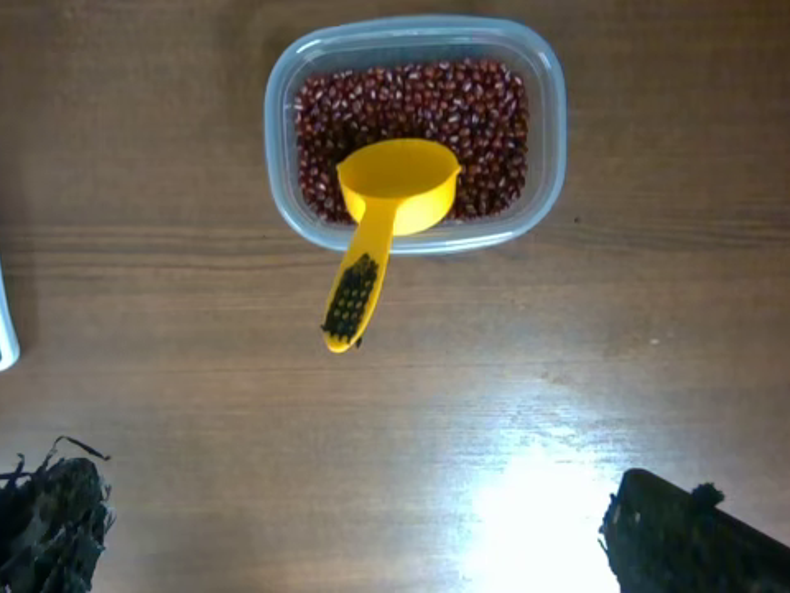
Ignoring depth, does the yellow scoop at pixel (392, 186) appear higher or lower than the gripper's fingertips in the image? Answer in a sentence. In the image, the yellow scoop at pixel (392, 186) appears higher than the gripper's fingertips.
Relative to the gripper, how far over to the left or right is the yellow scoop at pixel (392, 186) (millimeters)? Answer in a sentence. It comes to 14 millimeters right.
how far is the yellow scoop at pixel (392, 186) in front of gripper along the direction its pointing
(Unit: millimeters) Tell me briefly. Around 203 millimeters forward.
